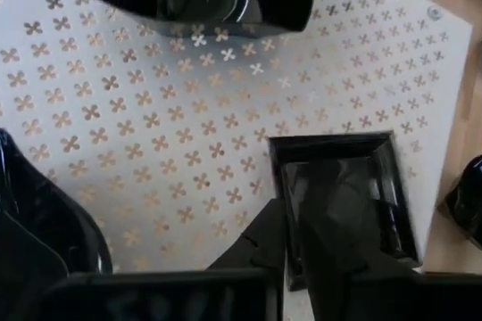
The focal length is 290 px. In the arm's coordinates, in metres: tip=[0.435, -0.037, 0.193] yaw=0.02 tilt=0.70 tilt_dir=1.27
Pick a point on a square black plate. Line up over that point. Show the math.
Square black plate: pixel (343, 209)
Spot straight below the gripper: (277, 220)
Error right in the picture ≈ 0.029 m
Error up in the picture ≈ 0.004 m
Picture right, in the arm's axes = (cos(yaw), sin(yaw)) = (cos(0.02), sin(0.02)) = (1.000, 0.020)
Picture up, in the arm's axes = (-sin(yaw), cos(yaw)) = (-0.020, 1.000)
Move = error right × picture right + error up × picture up = 0.029 × (1.000, 0.020) + 0.004 × (-0.020, 1.000) = (0.029, 0.005) m
Target = tip + move = (0.435, -0.037) + (0.029, 0.005) = (0.464, -0.032) m
Length of the move = √(0.029² + 0.005²) = 0.029 m
Lined up before moving (within 0.02 m)? 0.029 ≥ 0.02, so no
